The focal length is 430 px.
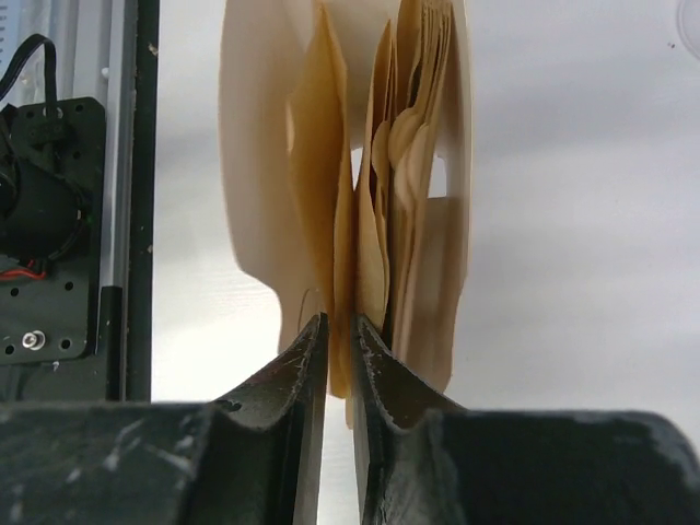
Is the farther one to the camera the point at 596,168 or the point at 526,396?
the point at 596,168

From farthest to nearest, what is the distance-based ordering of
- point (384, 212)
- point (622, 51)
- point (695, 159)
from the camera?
1. point (622, 51)
2. point (695, 159)
3. point (384, 212)

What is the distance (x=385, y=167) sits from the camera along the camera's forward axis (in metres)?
0.13

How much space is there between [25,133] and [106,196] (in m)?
0.08

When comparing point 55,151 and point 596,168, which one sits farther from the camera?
point 55,151

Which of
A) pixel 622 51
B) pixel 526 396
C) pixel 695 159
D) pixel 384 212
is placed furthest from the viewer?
pixel 622 51

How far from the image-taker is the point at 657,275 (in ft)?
0.90

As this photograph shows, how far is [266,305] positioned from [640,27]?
0.34 m

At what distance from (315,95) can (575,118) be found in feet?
0.81

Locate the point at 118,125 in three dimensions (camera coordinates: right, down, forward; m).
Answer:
(-0.181, -0.111, 0.333)

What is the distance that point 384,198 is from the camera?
0.434 feet

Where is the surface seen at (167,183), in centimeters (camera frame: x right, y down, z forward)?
(-13.6, -6.2, 31.8)

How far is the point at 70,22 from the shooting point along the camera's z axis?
1.177ft

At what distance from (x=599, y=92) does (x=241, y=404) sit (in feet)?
1.11

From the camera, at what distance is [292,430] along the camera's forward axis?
61mm

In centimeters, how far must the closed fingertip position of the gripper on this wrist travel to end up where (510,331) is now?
16.4

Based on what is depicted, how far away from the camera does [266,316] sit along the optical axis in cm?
28.9

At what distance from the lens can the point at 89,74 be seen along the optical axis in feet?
1.14

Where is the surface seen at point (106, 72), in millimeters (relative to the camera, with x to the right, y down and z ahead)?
(-199, -158, 346)

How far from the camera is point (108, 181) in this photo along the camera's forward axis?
1.054 ft

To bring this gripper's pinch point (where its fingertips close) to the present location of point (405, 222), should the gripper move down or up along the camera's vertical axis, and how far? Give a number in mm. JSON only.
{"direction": "up", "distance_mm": 34}

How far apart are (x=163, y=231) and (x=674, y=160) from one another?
360mm

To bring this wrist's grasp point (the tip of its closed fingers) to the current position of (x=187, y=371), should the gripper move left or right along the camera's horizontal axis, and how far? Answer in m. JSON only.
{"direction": "left", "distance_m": 0.105}

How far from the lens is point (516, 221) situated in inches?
11.35

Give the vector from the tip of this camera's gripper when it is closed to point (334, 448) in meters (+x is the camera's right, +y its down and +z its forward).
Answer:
(-0.006, 0.094, 0.117)

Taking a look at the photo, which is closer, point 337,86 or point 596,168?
point 337,86

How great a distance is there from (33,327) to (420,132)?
30.2cm
